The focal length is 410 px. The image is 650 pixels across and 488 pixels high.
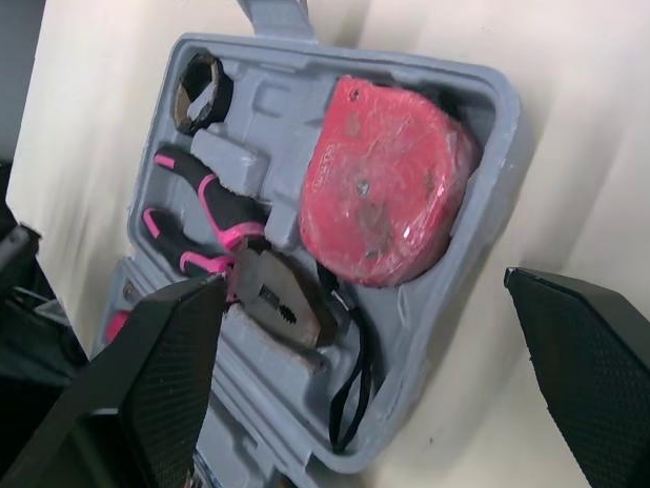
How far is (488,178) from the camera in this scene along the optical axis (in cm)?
10.0

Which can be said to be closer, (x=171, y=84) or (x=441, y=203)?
(x=441, y=203)

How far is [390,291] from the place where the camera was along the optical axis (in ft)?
0.416

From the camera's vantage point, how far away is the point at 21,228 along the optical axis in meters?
0.247

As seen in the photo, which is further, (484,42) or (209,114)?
(209,114)

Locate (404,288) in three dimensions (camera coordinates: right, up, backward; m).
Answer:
(0.023, -0.013, -0.122)

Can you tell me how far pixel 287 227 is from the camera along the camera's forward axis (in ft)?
0.527

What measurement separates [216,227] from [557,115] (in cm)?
13.6

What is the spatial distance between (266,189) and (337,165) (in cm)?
5.5

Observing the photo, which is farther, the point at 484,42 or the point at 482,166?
the point at 484,42

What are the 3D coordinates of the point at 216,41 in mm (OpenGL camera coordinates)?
(-53, 98, -198)

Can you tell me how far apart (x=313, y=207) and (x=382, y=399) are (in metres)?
0.063

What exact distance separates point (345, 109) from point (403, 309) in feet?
0.211

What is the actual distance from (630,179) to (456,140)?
42 mm

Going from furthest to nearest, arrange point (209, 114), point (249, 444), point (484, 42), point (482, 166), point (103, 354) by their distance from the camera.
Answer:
point (209, 114) → point (249, 444) → point (484, 42) → point (482, 166) → point (103, 354)

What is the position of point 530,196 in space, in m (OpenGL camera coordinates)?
(0.055, 0.013, -0.110)

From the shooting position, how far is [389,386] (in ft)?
0.398

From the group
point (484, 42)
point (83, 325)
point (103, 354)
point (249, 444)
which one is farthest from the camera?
point (83, 325)

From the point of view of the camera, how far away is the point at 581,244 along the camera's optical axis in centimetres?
10.2

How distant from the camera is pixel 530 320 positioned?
0.090m

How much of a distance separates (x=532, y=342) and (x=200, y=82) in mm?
198

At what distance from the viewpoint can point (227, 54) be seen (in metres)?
0.194

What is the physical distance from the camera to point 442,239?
10.6 centimetres
